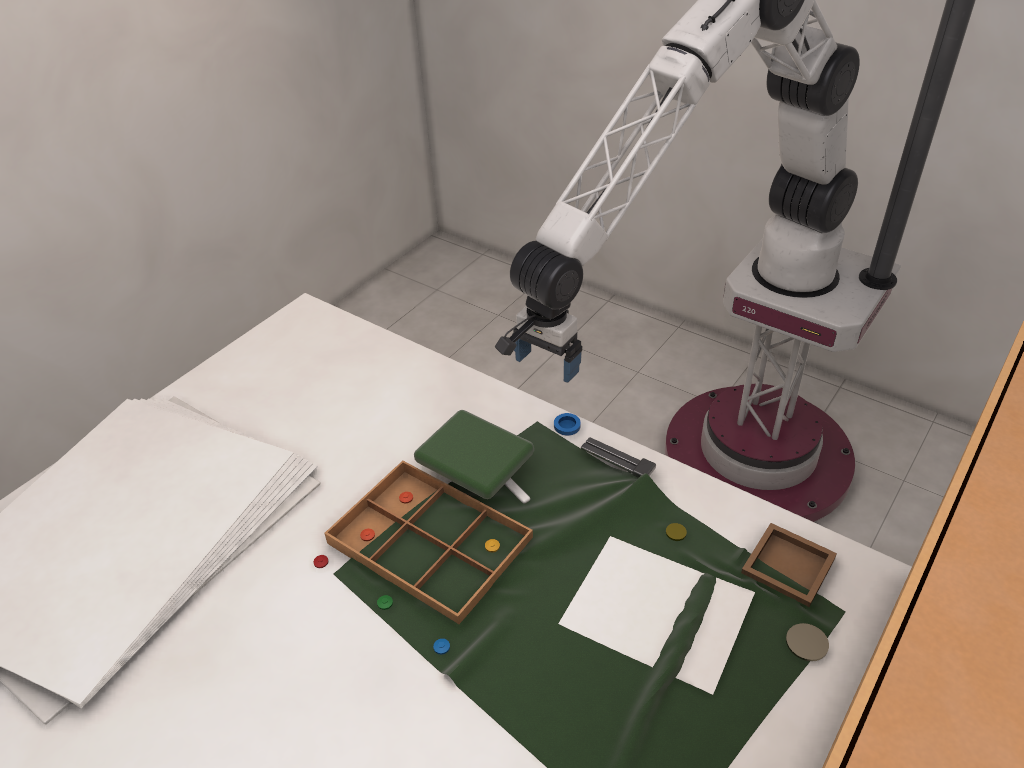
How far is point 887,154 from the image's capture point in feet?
7.818

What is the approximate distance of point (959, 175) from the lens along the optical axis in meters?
2.301

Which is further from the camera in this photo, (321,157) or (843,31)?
(321,157)

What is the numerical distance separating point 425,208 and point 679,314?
116.4cm

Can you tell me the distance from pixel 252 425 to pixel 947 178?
1919mm

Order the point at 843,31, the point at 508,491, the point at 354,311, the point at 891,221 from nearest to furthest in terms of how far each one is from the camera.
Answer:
the point at 508,491 → the point at 891,221 → the point at 843,31 → the point at 354,311

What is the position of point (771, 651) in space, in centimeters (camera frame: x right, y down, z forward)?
(40.4, 41.7, 133.2)

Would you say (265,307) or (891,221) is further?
(265,307)

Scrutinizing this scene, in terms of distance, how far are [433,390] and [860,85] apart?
1.474m

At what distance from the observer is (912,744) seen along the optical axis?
2.015 feet

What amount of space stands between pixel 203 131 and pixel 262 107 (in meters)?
0.230

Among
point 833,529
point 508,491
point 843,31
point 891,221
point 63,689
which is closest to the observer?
point 63,689

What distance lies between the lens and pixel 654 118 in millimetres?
1373

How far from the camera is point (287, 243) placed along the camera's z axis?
9.847ft

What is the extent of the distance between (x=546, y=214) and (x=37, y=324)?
1775 millimetres

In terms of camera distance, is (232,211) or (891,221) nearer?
(891,221)

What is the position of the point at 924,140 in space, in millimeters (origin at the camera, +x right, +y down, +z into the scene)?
(895, -529, 1856)

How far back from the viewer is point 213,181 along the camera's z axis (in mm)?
2650

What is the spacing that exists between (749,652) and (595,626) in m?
0.241

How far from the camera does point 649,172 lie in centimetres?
143.0

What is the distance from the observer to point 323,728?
1.266 meters

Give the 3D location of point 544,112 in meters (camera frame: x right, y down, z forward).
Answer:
(0.114, -0.954, 3.005)

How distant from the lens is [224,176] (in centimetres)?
267.7
